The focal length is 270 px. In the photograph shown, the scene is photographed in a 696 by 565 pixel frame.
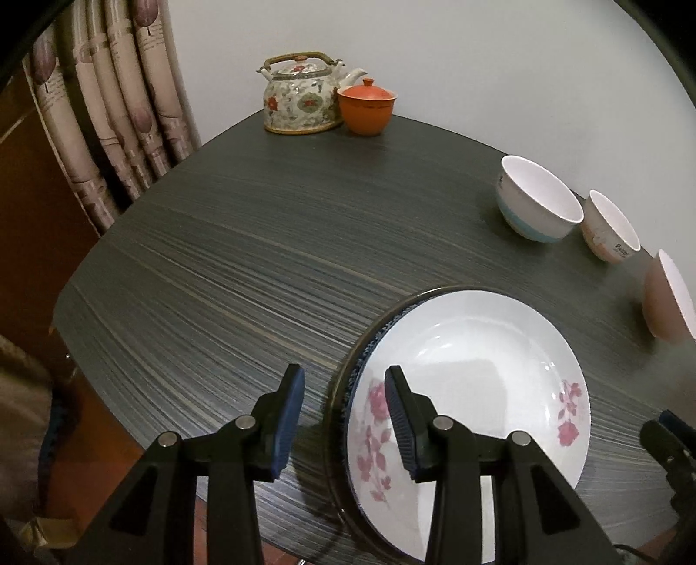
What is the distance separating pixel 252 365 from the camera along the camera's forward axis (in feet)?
0.568

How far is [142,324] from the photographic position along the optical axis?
7.19 inches

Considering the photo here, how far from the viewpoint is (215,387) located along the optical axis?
0.164 metres

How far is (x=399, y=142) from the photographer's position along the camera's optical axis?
0.341 m

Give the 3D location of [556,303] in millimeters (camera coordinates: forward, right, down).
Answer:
(206, 211, 4)

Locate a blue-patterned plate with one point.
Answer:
(370, 345)

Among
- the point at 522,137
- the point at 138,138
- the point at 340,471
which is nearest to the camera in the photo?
the point at 340,471

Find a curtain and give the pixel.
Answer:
(108, 108)

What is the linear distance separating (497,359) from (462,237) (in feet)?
0.440

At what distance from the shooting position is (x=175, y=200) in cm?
26.5

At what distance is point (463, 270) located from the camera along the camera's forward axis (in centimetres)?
22.0

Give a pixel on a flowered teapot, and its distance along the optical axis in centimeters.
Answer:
(304,95), 29.3 centimeters

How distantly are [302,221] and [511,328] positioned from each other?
19.8cm

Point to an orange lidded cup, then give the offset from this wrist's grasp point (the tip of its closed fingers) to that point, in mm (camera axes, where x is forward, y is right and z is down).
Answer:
[368, 106], offset (160, 33, -291)

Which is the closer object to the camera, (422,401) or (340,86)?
(422,401)

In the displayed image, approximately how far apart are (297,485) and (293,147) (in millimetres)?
372

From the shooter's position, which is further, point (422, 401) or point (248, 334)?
point (248, 334)

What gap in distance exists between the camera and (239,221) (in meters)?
0.244

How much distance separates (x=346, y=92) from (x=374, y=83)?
13.4 centimetres

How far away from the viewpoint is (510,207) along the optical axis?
0.739 ft

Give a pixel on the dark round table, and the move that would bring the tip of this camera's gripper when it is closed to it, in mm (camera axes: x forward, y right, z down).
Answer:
(260, 239), offset (100, -74, -89)

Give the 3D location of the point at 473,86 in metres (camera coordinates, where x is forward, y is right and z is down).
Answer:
(0.299, 0.212, -0.349)
